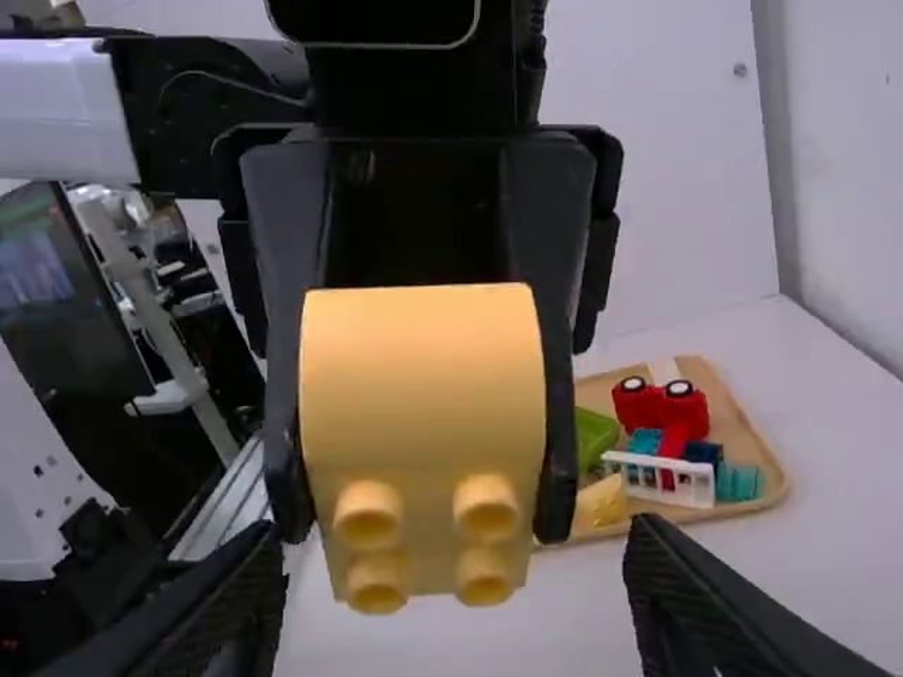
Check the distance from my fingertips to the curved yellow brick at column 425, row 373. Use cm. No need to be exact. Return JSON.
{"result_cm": 4}

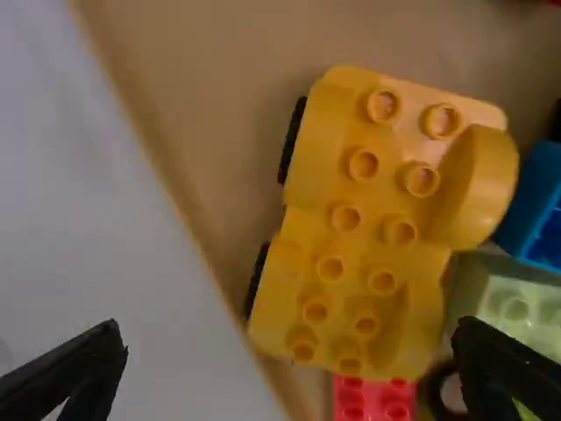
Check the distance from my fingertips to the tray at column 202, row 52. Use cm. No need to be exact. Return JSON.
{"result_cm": 10}

